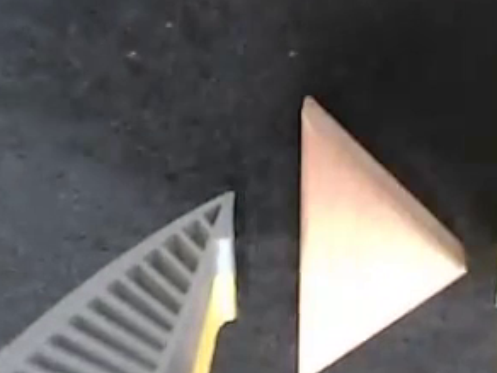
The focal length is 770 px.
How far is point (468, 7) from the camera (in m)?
0.10
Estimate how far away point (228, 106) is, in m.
0.11
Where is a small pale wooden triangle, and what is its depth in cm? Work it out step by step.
Pixel: (378, 254)
Edge pixels: (301, 240), (458, 242)
Span in pixels = √((458 − 301)² + (242 − 240)²) = 157 px
Real span ≈ 2.4 cm
Depth = focal length × real span ÷ span in pixels = 770 × 2.4 ÷ 157 = 11.8 cm
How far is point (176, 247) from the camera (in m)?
0.11
